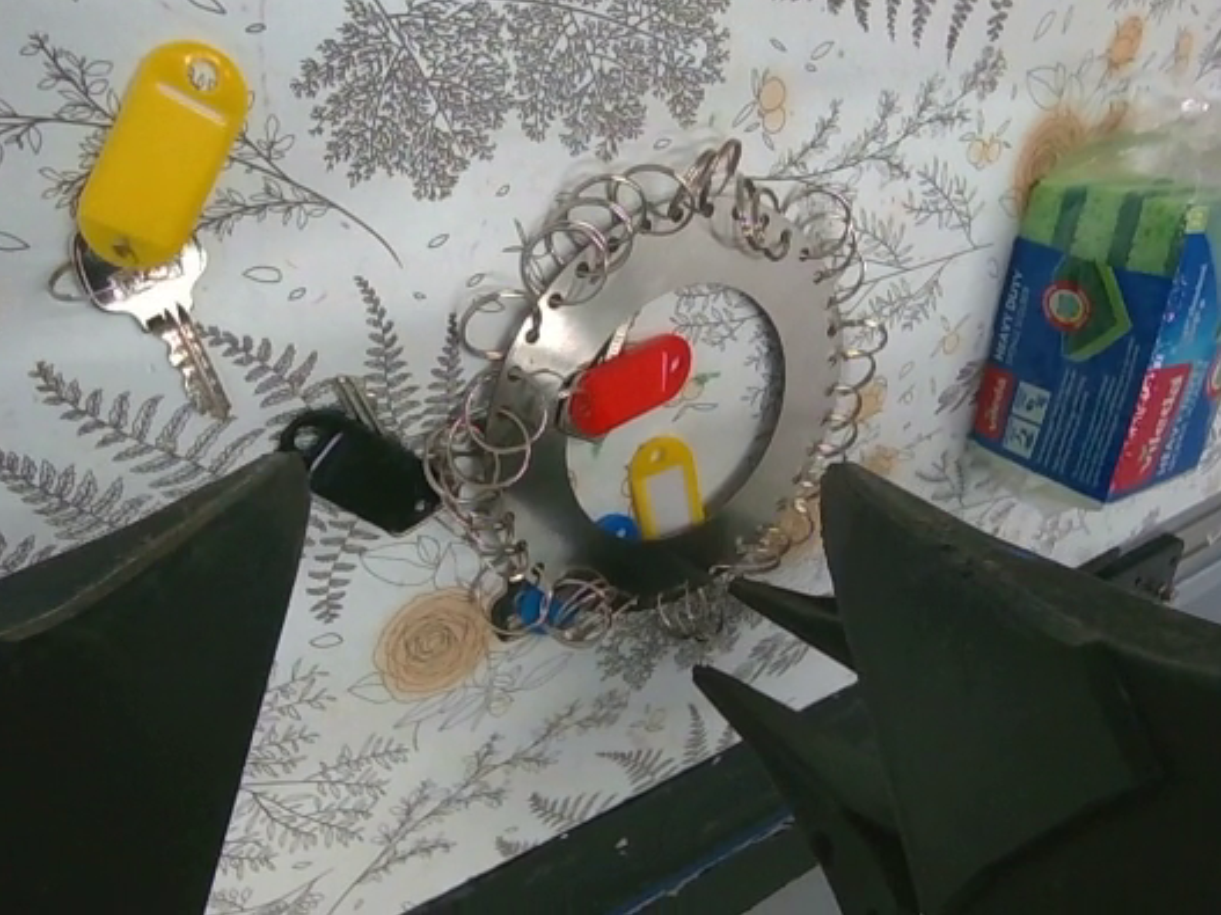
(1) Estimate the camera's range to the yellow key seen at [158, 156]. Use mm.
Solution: 183
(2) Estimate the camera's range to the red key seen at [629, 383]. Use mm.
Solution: 272
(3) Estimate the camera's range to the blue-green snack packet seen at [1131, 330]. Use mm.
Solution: 324
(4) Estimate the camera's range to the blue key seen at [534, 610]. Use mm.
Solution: 288
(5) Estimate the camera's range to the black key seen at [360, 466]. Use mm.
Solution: 237
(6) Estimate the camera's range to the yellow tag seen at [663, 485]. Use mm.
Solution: 303
